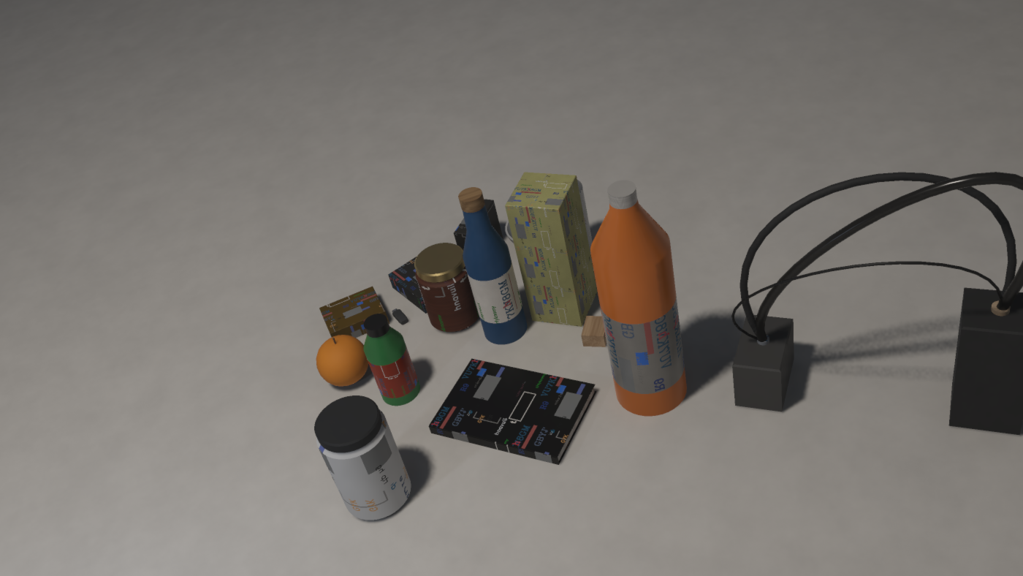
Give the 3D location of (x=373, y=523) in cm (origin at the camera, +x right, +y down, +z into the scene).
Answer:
(-16.2, 27.6, 122.7)

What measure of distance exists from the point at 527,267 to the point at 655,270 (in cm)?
27.7

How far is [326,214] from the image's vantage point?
1727 mm

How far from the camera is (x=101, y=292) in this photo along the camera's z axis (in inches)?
66.15

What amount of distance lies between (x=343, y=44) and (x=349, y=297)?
0.864 m

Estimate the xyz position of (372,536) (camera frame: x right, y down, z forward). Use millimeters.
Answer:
(-161, 288, 1212)

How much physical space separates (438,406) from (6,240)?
3.203ft

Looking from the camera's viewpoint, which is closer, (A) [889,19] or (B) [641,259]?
(B) [641,259]

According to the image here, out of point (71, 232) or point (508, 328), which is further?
point (71, 232)

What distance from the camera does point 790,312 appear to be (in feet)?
4.452

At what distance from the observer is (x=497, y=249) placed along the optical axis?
132.3 cm

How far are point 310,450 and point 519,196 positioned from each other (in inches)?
16.48

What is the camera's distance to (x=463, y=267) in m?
1.399

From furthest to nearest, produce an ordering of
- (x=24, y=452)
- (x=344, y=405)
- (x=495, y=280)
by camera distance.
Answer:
(x=24, y=452), (x=495, y=280), (x=344, y=405)

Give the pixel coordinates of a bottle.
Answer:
[389,362]

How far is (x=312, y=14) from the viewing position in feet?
7.644

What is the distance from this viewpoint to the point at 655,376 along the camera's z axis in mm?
1225

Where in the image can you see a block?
(593, 332)

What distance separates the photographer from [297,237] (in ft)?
5.551
